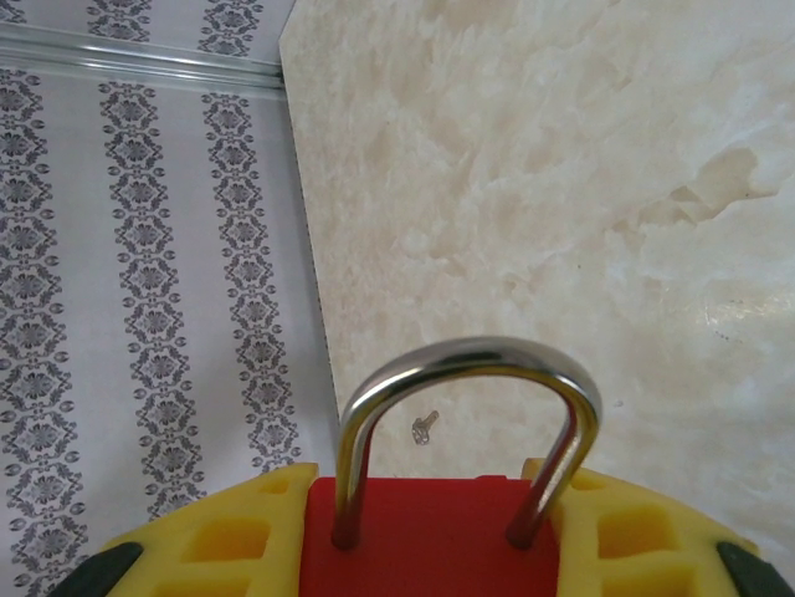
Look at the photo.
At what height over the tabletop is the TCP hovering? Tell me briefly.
The drop is 204 mm.
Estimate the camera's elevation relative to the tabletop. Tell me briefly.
It's 248 mm up.
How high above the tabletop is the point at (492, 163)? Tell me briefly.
It's 0 mm up.
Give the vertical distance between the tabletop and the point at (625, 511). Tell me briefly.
It's 187 mm up.
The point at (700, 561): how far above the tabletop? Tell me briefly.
It's 190 mm up.
